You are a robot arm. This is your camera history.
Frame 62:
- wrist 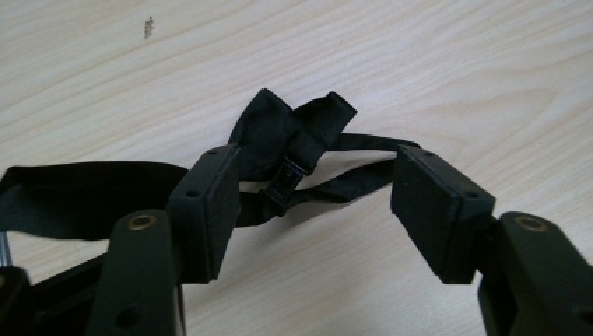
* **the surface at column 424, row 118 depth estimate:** 163 mm
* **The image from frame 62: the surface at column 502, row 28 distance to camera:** 173 mm
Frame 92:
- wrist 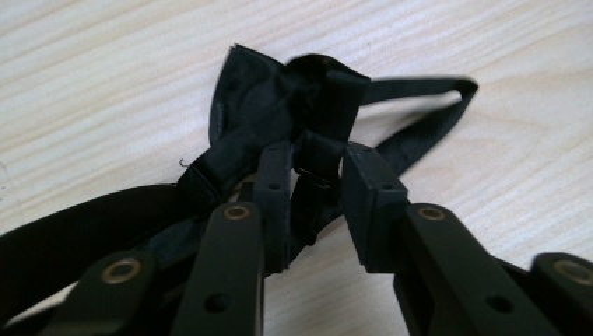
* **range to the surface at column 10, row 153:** 135 mm
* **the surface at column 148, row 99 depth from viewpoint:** 132 mm
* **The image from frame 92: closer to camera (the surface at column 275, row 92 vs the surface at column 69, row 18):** the surface at column 275, row 92
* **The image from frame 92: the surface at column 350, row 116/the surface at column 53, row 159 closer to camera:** the surface at column 350, row 116
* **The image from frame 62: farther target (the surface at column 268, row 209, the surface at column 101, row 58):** the surface at column 101, row 58
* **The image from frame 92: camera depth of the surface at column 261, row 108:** 109 mm
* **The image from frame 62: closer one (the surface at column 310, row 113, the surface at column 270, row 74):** the surface at column 310, row 113
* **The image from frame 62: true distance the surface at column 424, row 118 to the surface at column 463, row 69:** 38 mm
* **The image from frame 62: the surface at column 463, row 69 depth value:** 168 mm
